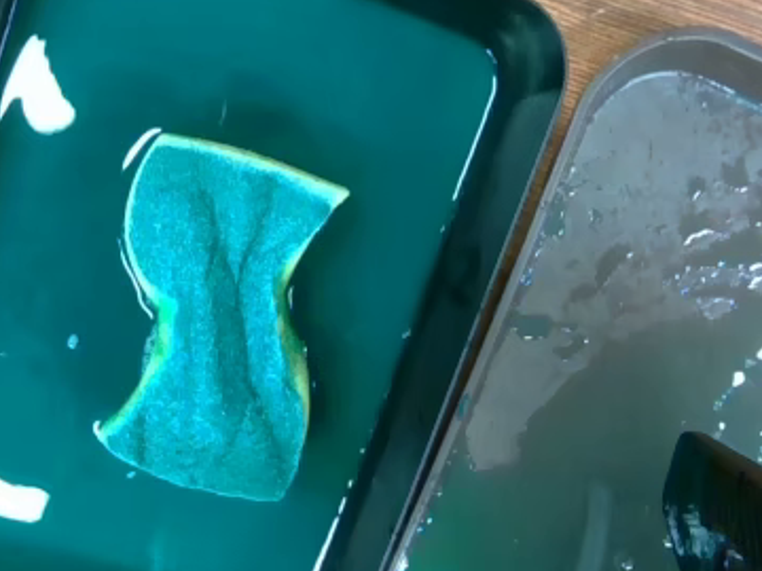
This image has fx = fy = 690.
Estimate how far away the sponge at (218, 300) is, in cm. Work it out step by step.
True span ≈ 11.6 cm
Edge pixels: (186, 488), (245, 150)
Span in the image = sqrt((245 - 186)^2 + (488 - 150)^2) = 343 px
Depth = focal length * true span / span in the image = 690 * 11.6 / 343 = 23.3 cm
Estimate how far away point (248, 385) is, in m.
0.23
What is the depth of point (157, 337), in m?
0.23
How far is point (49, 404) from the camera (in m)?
0.25
